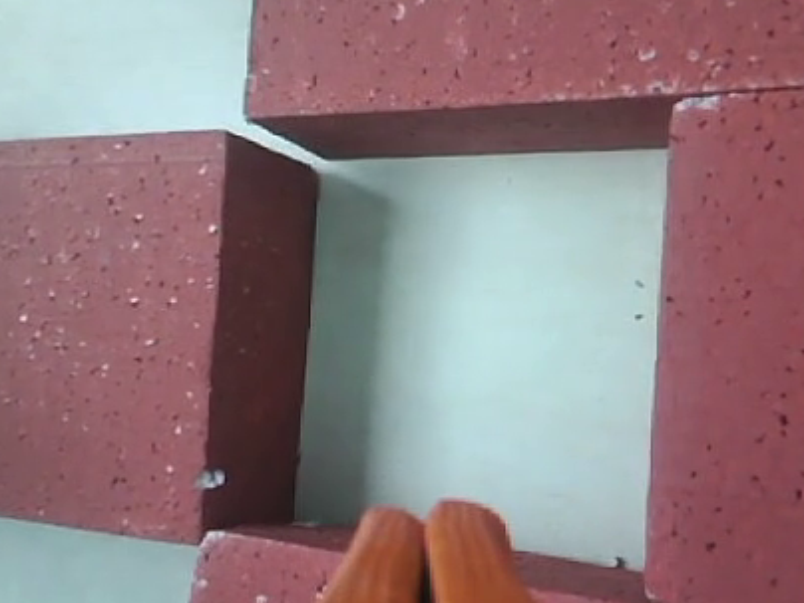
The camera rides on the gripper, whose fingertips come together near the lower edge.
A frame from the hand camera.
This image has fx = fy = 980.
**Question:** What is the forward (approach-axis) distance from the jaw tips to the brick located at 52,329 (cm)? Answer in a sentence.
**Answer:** The axial distance from the jaws to the brick located at 52,329 is 18.8 cm.

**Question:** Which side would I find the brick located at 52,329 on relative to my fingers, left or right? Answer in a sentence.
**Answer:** The brick located at 52,329 is positioned to the gripper's left.

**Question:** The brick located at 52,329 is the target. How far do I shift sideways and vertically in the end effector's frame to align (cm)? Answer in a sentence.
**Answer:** In the gripper's frame, pointing the fingers straight at the brick located at 52,329 calls for a shift of 11.6 cm left and 3.8 cm down.

